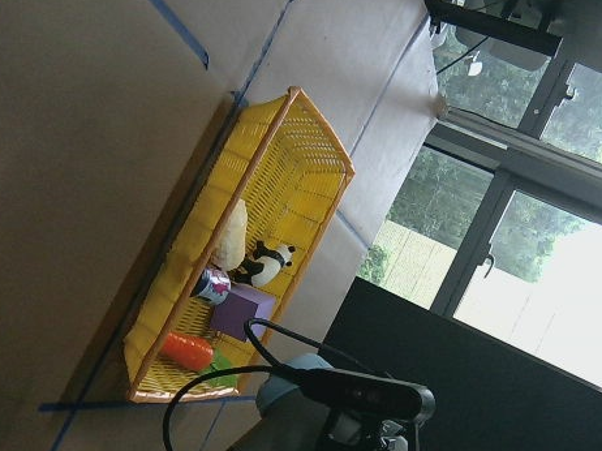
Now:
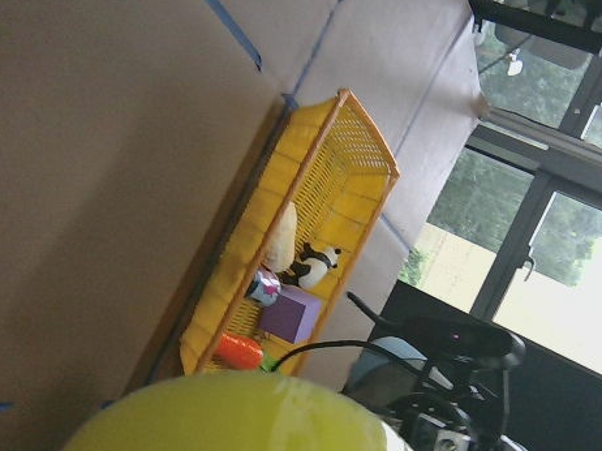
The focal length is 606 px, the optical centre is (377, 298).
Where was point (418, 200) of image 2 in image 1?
[376, 198]
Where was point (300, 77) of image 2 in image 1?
[250, 75]
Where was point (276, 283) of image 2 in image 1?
[226, 281]
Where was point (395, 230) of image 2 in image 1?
[353, 228]
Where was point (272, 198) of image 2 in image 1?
[221, 196]
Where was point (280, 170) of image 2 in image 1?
[229, 167]
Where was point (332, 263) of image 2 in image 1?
[286, 261]
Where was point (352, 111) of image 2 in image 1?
[304, 109]
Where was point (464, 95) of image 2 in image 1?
[422, 95]
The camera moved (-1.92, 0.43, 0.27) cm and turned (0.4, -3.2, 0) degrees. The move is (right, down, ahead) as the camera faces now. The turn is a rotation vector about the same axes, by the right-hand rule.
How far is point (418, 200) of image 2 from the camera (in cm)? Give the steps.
Match in image 1: (376, 198)
Lens distortion: small
Without the rotation = (376, 198) rotated by (-0.4, 3.2, 0) degrees = (410, 202)
Shift in x = 410 - 418 = -8 px, too small to triangulate
Depth ≈ 137.1 cm
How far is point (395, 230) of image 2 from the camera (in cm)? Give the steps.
Match in image 1: (353, 228)
Lens distortion: small
Without the rotation = (353, 228) rotated by (-0.4, 3.2, 0) degrees = (387, 232)
Shift in x = 387 - 395 = -8 px, too small to triangulate
Depth ≈ 132.3 cm
